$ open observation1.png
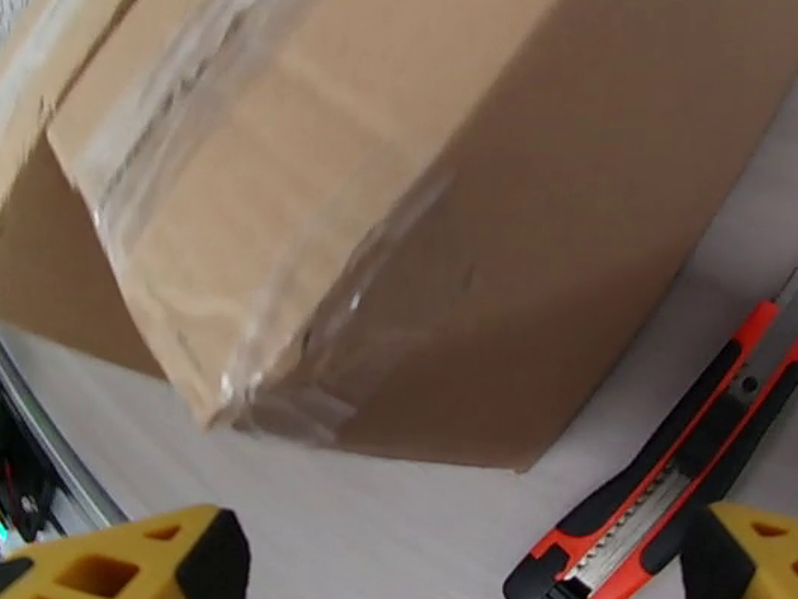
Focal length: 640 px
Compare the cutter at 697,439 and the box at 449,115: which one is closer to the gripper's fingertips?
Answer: The box
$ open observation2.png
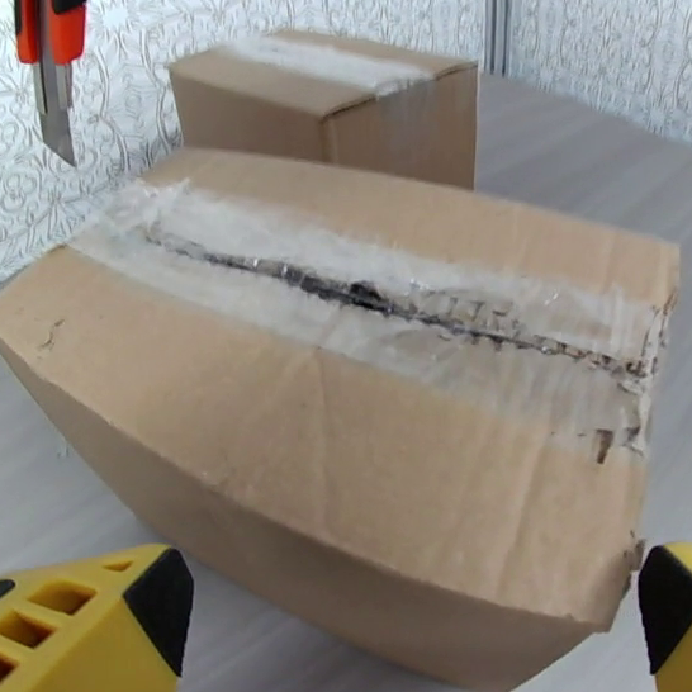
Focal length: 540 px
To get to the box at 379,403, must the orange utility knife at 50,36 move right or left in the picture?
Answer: Right
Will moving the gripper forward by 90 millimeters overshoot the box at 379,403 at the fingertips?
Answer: Yes
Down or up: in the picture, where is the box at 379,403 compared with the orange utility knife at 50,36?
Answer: Down
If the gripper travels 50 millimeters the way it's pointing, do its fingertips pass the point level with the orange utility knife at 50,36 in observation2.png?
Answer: No
